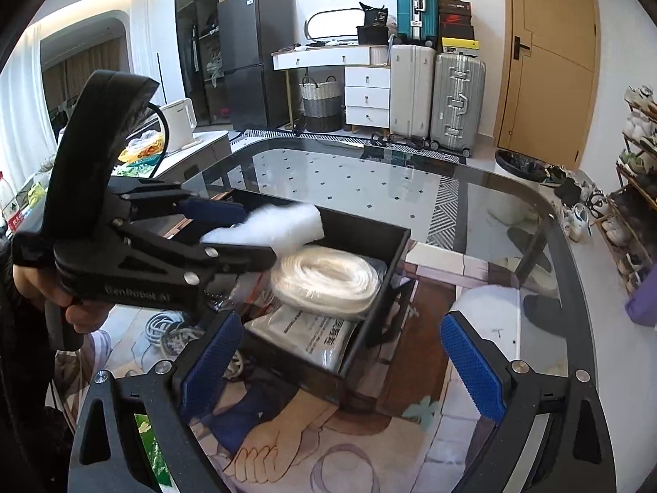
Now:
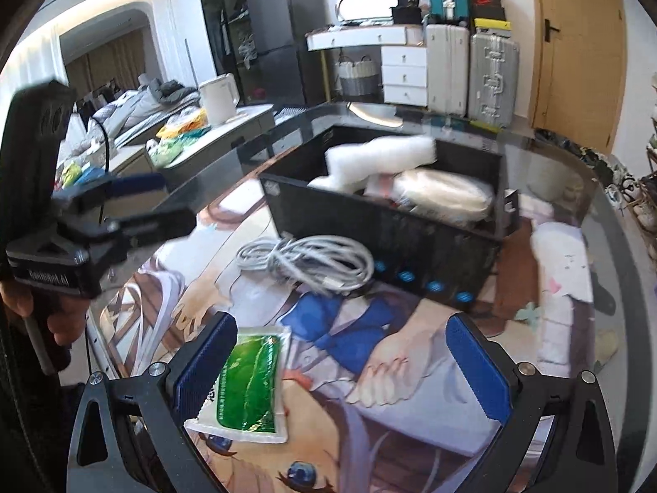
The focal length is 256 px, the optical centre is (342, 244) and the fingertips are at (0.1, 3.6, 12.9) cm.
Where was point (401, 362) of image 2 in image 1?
[270, 449]
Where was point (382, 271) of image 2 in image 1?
[257, 363]
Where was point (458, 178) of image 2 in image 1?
[344, 263]
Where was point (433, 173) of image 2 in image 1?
[315, 257]
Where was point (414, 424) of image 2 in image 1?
out of view
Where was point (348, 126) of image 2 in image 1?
[243, 194]
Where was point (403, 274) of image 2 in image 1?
[273, 370]
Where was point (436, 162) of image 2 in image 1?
[325, 238]
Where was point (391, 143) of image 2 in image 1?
[270, 223]
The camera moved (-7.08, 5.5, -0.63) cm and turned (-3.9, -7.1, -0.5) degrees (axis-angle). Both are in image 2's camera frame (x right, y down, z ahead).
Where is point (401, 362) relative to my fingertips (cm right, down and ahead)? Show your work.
In image 1: (270, 449)
Lens distortion: too large to triangulate
Estimated depth: about 14.8 cm
Right of the camera: about 3.8 cm
Down from the camera: about 7.5 cm
From the fingertips = (right, down, depth) - fingertips = (3.8, 7.5, 14.8) - (0.1, 3.6, 12.9) = (3.7, 3.9, 1.9) cm
Between the fingers? no
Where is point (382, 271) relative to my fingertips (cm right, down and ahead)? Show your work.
In image 1: (257, 363)
Lens distortion: too large to triangulate
Estimated depth: about 18.4 cm
Right of the camera = (x - centre x) * depth / focal length = (382 - 342) * 18.4 / 256 = 2.9 cm
Down from the camera = (y - centre y) * depth / focal length = (271 - 244) * 18.4 / 256 = 1.9 cm
From the fingertips = (right, down, depth) - fingertips = (2.9, 1.9, 18.4) - (0.1, 3.6, 12.9) = (2.8, -1.7, 5.5) cm
Between the fingers? no
